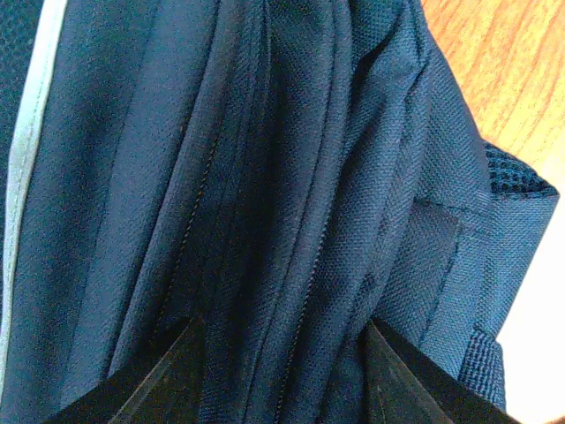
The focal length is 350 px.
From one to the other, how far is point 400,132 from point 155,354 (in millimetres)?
76

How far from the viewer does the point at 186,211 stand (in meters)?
0.08

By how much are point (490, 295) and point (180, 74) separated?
0.11m

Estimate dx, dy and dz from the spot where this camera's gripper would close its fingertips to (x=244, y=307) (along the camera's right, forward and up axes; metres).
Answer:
(-0.009, -0.007, 0.010)

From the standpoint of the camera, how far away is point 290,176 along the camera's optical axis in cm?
8.7

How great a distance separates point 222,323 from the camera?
92 mm

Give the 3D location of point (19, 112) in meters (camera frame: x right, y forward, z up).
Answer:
(-0.064, 0.084, 0.025)

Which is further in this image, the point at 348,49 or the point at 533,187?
the point at 533,187

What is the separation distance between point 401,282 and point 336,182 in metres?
0.03

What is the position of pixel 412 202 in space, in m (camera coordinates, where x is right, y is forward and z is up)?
(0.035, 0.089, 0.003)

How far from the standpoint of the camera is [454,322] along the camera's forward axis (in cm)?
9.7

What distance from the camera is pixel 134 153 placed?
3.16 inches

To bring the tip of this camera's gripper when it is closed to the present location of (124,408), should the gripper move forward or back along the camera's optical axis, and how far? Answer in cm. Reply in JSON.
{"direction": "back", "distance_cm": 4.3}

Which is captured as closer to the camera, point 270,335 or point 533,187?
point 270,335

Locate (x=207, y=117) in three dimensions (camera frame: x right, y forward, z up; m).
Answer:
(-0.017, 0.082, 0.023)

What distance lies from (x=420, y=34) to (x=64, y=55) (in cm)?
8.8

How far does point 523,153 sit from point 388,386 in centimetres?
9.8

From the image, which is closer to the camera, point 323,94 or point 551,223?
point 323,94

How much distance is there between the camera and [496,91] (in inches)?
4.77

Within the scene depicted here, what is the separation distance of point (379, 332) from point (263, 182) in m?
0.05

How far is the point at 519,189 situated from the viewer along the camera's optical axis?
11.0cm

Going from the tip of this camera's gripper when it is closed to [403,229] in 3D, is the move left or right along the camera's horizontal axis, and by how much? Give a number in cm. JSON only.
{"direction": "right", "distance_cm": 3.1}

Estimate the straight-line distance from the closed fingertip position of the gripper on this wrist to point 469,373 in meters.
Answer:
0.06

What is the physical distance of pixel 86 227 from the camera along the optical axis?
8.6 centimetres

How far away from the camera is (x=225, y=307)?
3.59 inches
